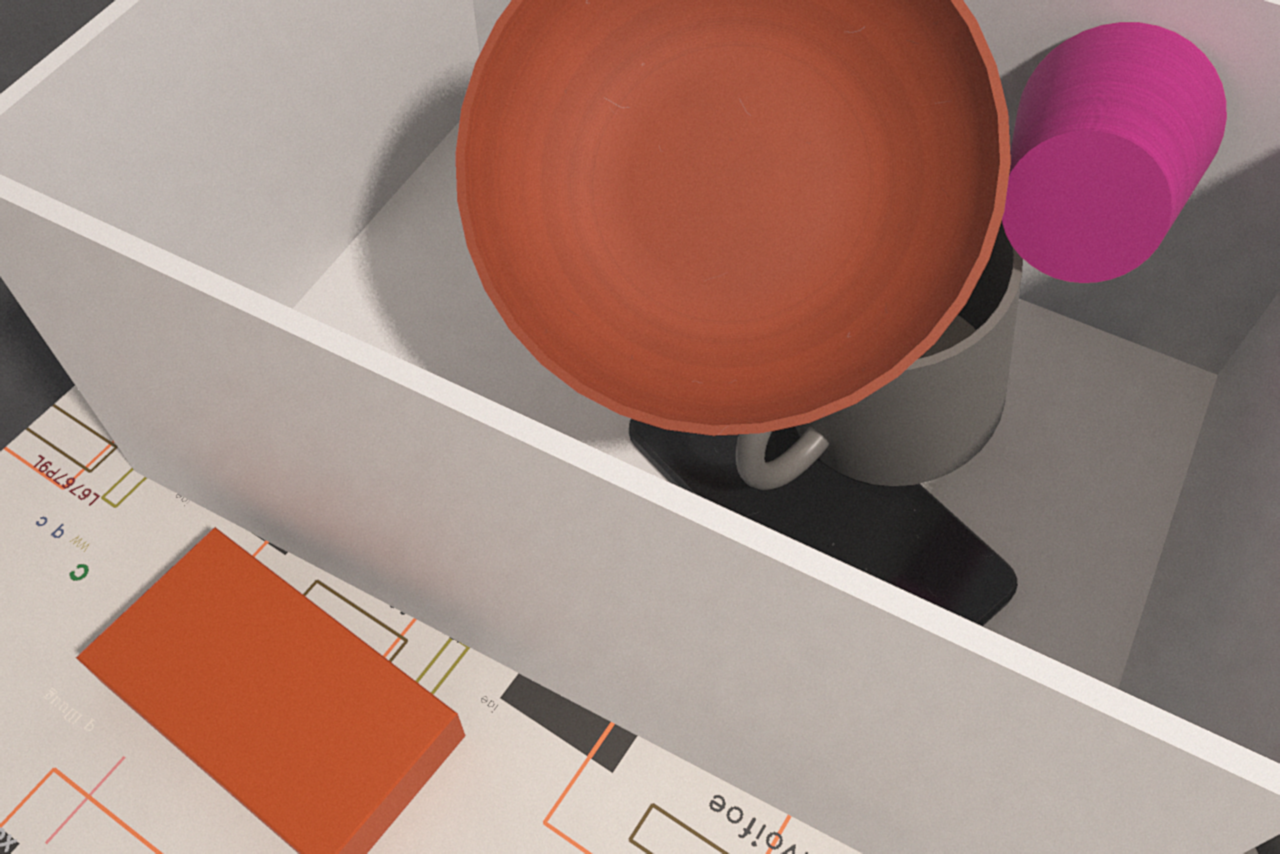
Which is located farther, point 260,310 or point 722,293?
point 722,293

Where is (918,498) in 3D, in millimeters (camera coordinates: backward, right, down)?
(-452, 108, 28)

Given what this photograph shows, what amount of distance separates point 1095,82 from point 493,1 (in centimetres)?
28.5

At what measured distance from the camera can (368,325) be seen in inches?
19.89

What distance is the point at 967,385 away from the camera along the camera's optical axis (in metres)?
0.389

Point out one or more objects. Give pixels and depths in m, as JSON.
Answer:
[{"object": "box", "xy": [275, 699], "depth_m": 0.391}, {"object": "cup", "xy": [1110, 149], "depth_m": 0.339}]

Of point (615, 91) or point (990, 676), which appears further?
point (615, 91)

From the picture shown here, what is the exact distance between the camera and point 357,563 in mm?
416

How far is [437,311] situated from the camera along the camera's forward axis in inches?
20.07

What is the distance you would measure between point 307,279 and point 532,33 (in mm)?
188

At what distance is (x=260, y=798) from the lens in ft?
1.223

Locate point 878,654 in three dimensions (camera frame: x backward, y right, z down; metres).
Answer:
(-0.271, 0.056, 0.053)

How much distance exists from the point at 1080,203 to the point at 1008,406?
0.149 m

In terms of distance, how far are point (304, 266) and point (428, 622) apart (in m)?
0.174

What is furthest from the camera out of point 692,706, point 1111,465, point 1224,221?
point 1111,465

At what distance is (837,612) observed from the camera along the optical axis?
0.870 feet

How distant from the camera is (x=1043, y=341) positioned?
0.504 m

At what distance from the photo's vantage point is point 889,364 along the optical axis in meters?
0.351
